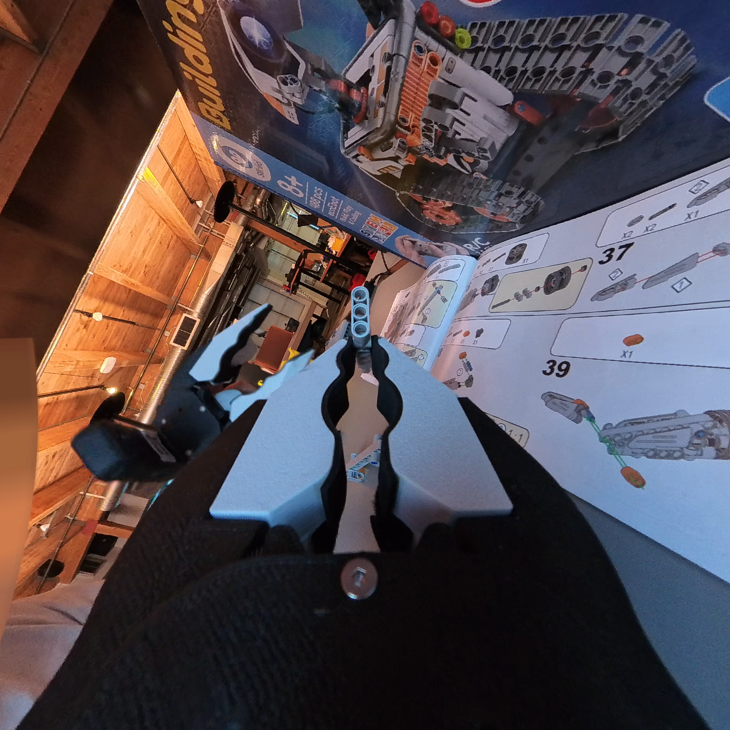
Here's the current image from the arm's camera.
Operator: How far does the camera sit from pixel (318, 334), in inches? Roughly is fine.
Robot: Estimated at 75 inches.
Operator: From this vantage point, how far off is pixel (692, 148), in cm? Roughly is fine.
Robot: About 10 centimetres.
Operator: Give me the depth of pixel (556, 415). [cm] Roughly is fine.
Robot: Roughly 12 centimetres from the viewpoint.
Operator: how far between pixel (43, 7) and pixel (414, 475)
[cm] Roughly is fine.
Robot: Roughly 405 centimetres in a straight line.
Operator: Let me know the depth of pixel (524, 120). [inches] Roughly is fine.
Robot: Around 4 inches.
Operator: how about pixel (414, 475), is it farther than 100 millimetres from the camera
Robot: no
